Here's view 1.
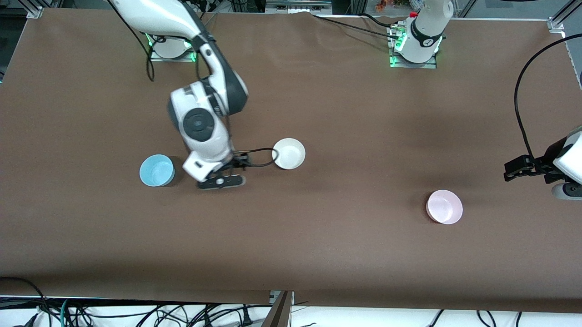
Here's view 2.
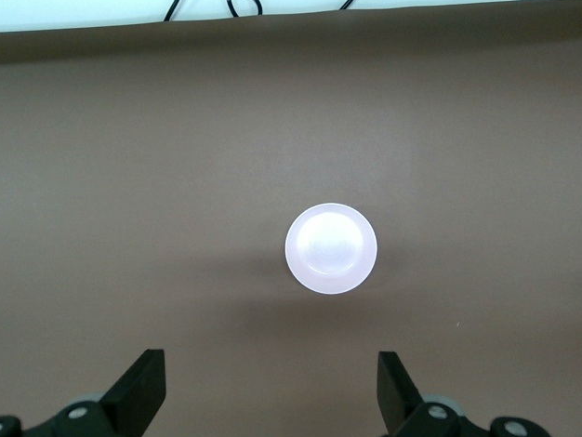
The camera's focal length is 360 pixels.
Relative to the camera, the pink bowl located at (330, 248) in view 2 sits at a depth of 52.6 cm.
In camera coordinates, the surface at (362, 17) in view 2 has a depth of 51.6 cm.
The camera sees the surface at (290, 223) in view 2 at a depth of 52.6 cm.
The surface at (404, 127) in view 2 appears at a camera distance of 51.0 cm.
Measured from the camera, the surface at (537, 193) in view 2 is 50.0 cm away.
